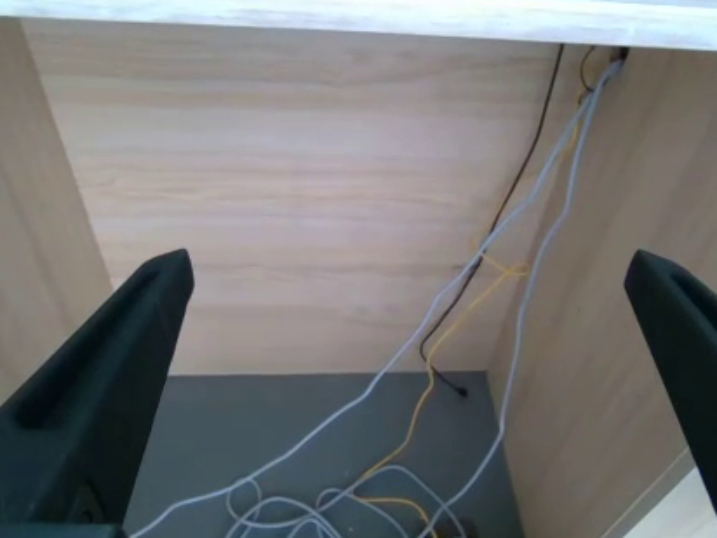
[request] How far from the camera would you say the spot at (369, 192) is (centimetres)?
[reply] ~94.7 cm
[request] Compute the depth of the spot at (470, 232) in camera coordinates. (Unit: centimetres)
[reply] ~101.0 cm
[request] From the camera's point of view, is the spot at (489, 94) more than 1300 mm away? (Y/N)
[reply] N
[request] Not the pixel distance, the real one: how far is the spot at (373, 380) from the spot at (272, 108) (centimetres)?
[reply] ~63.5 cm
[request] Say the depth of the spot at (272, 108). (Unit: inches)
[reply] ~33.3 in
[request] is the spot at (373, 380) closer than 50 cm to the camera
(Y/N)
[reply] N
